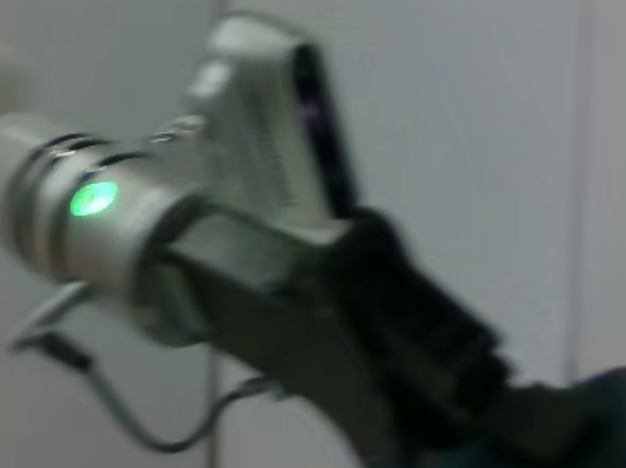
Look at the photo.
Q: Estimate depth: the spot at pixel 225,71. No need to be exact.
A: 382 millimetres
Q: How far away does the spot at pixel 514,5 sit from the point where this was shot? No need to be exact.
A: 684 millimetres
Q: The spot at pixel 360,119 closer than 600 millimetres to the lens? Return a boolean.
A: false
Q: For this image, determine the depth of the spot at pixel 518,335. No need to be exact.
A: 686 millimetres
Q: What's the as-the-crow-flies distance from the spot at pixel 518,335 to the spot at pixel 502,218? No need to be exact.
A: 79 millimetres
Q: the spot at pixel 502,218 further from lens than the spot at pixel 184,45
Return a boolean.
A: false
